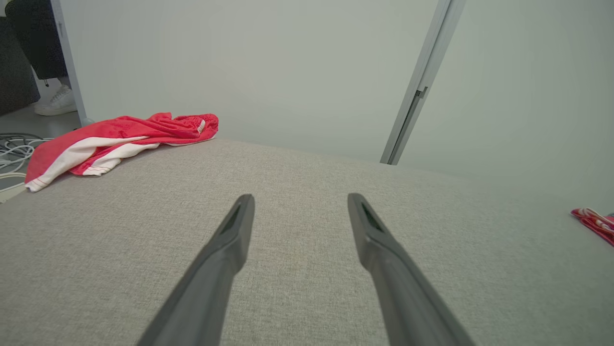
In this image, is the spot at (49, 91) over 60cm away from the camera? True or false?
true

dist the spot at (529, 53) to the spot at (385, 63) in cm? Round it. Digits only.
41

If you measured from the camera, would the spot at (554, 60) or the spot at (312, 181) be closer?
spot at (312, 181)

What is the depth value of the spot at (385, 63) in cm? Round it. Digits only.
65

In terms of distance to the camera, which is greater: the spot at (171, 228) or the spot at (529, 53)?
spot at (529, 53)

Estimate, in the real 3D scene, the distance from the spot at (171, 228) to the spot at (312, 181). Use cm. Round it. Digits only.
19

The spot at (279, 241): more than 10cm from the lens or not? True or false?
true

